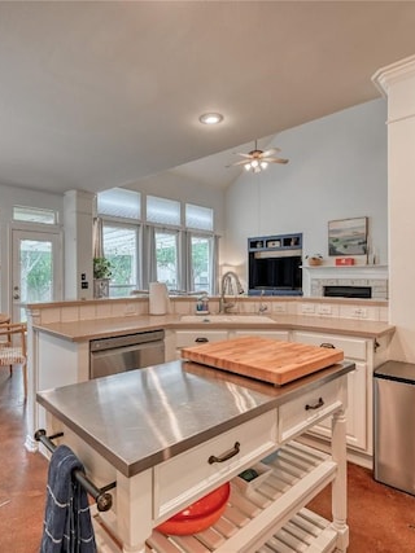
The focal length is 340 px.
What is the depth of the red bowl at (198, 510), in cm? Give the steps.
Opposite edges: (157, 531), (230, 485)
Physical span ≈ 26.9 cm
Span in pixels = √((230 - 157)² + (531 - 485)²) = 86 px
Distance from the camera = focal length × physical span / span in pixels = 340 × 26.9 / 86 = 106.3 cm
